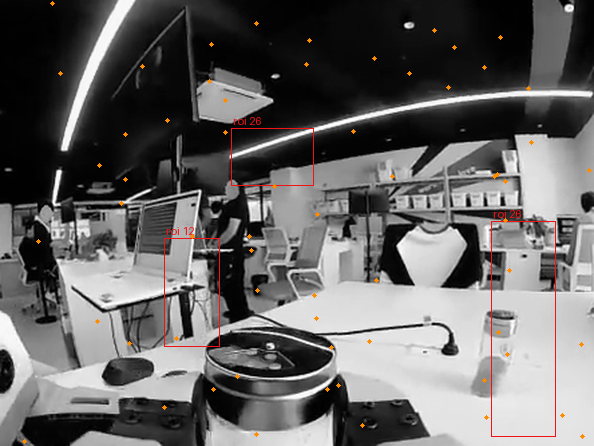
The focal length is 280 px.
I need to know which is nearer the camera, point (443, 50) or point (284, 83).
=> point (443, 50)
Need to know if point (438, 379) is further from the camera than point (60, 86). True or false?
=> False.
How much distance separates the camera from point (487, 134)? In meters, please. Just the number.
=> 4.07
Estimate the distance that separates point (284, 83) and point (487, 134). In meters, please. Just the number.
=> 3.67
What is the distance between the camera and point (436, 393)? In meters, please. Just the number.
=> 0.33
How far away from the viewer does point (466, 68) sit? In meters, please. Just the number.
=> 2.64
